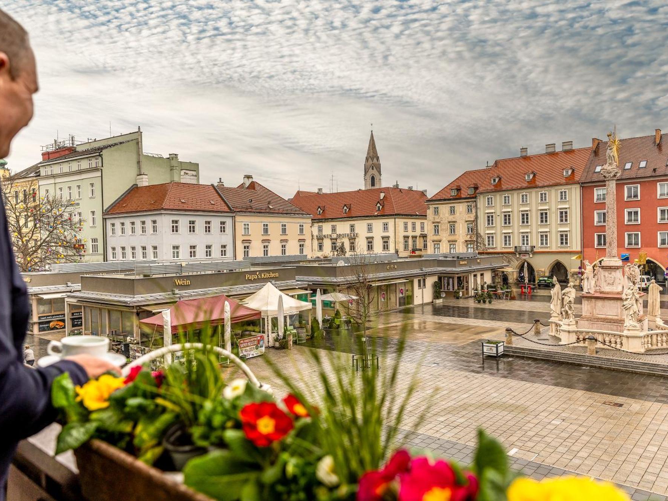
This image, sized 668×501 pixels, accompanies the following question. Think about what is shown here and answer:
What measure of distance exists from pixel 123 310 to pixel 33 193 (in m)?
13.5

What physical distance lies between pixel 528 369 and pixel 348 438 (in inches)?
737

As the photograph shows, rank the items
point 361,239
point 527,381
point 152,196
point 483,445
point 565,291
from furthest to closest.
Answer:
point 361,239 > point 152,196 > point 565,291 > point 527,381 > point 483,445

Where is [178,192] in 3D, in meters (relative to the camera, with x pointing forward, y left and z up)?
(40.58, 12.27, 4.57)

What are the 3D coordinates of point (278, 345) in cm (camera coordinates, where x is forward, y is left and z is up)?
(2319, 251, -431)

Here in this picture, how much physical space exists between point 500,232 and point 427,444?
45.4m

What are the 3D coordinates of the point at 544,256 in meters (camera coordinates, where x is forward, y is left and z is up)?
(50.24, -20.82, -0.60)

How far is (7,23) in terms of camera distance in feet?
5.19

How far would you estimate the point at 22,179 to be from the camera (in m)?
48.3

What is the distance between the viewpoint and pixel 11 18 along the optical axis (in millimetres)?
1641

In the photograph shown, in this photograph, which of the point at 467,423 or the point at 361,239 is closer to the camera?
the point at 467,423

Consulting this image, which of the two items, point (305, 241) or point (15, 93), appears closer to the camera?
point (15, 93)

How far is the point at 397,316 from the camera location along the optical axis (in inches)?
1213

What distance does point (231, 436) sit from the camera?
1.55 metres

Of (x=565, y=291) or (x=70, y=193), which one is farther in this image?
(x=70, y=193)

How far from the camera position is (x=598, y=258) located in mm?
45803

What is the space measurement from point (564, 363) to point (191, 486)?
66.9ft

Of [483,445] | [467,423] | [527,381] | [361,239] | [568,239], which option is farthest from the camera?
[361,239]

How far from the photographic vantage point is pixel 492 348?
20.0m

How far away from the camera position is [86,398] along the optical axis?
1.93 m

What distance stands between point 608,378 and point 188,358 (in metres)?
18.2

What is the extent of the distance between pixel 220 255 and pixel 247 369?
40.4 m

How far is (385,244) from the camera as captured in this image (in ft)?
205
